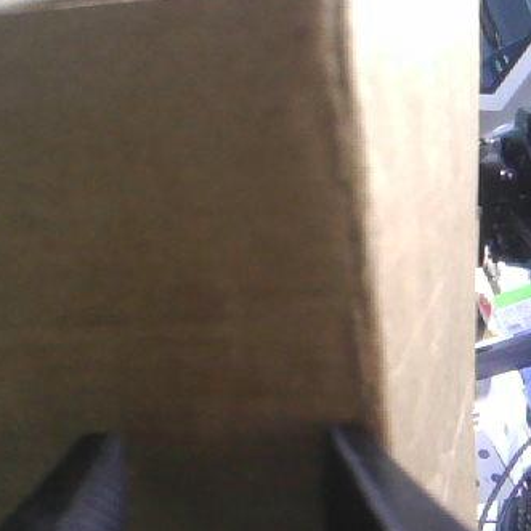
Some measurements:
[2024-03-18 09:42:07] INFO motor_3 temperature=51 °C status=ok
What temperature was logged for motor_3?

51 °C

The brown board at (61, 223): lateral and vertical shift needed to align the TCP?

2.3cm to the left, then 4.0cm up

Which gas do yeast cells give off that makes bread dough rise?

Yeast gives off carbon dioxide, which makes the dough rise.

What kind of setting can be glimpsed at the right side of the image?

It looks like a brightly lit, cluttered area with cables and dark equipment.

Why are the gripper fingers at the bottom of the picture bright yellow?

They aren't yellow; the gripper fingers look dark, almost black.

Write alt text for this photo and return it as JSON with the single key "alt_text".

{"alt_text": "Close-up of a brown cardboard surface with dark gripper fingers at the bottom and a bright, cluttered area along the right edge."}

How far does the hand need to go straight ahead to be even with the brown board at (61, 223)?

approx. 0.7cm

